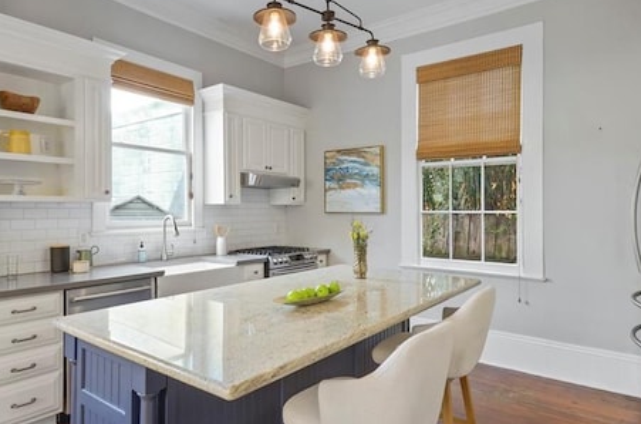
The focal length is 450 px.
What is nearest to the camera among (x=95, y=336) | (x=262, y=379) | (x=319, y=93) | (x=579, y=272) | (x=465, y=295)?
(x=262, y=379)

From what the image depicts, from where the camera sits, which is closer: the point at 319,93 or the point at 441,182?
the point at 441,182

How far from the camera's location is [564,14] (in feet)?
12.0

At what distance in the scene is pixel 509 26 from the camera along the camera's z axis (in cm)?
389

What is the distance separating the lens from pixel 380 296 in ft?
7.46

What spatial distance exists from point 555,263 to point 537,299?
325 mm

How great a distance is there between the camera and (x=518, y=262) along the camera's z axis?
3.90m

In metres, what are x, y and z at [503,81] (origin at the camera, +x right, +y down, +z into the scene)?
(1.55, -1.11, 3.91)

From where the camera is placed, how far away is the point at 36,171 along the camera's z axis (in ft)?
10.1

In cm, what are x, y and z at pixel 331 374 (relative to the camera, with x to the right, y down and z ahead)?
(5, 82, 231)

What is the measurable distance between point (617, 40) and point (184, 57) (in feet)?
11.7

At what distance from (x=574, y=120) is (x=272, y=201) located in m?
3.02

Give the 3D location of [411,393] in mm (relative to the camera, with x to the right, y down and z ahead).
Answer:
(279, 561, 1431)

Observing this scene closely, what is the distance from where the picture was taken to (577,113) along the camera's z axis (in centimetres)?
362

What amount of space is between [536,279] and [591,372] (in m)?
0.76

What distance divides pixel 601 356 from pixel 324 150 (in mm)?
3093

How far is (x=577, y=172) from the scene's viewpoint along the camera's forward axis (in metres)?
3.61

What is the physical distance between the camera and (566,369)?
12.0 feet

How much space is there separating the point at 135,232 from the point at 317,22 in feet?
8.67

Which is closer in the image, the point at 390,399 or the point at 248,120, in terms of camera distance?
the point at 390,399

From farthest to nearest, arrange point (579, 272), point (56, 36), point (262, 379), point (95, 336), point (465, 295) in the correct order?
point (465, 295)
point (579, 272)
point (56, 36)
point (95, 336)
point (262, 379)

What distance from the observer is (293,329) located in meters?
1.67

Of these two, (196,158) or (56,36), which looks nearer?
(56,36)
